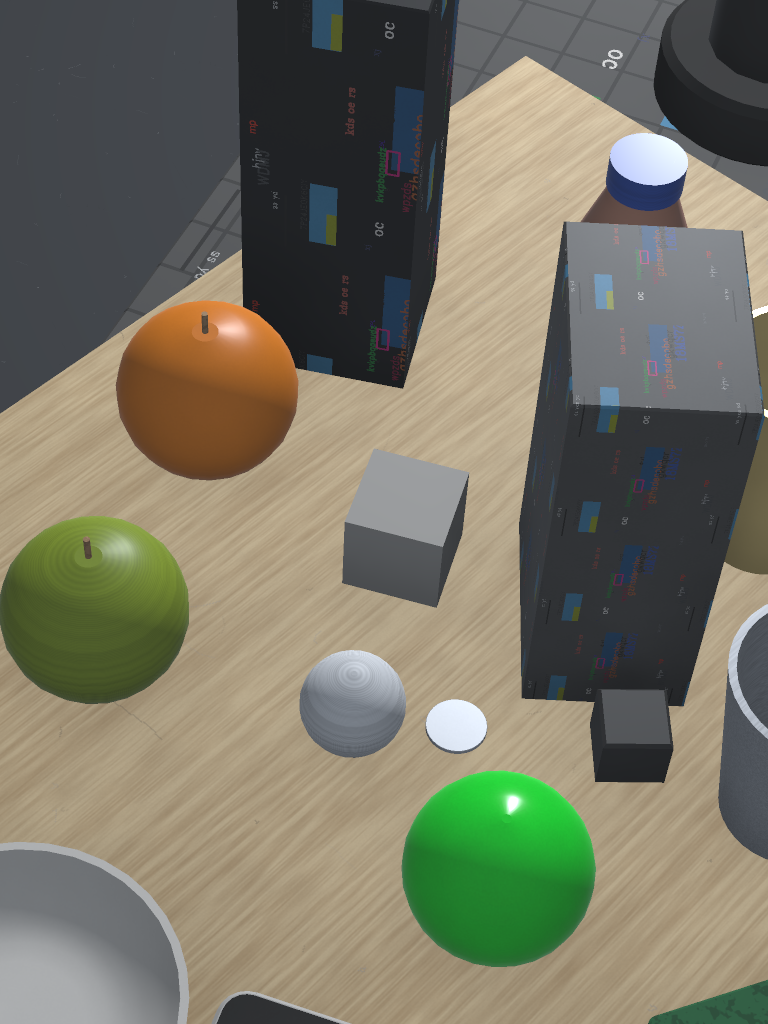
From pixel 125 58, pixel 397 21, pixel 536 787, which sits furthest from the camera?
pixel 125 58

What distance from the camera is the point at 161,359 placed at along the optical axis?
0.796 m

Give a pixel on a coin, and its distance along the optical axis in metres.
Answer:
[456, 726], 0.767 metres

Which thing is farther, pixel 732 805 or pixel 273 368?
pixel 273 368

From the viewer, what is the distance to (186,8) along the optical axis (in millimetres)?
2250

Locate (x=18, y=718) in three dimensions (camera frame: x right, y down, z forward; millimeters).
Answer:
(-139, 78, 764)

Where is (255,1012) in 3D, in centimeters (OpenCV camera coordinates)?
(-4.4, 17.0, 68.4)

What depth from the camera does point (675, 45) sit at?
984 mm

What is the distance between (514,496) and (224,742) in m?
0.169

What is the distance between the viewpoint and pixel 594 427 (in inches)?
25.78

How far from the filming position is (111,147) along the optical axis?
82.61 inches

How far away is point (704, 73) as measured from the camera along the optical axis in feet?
3.185

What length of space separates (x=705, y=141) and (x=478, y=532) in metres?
0.269

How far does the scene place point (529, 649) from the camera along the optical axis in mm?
754

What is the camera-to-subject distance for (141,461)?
84.7 cm

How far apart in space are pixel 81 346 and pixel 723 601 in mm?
1200

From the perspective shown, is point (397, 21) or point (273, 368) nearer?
point (397, 21)

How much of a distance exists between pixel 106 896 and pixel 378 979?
0.325ft
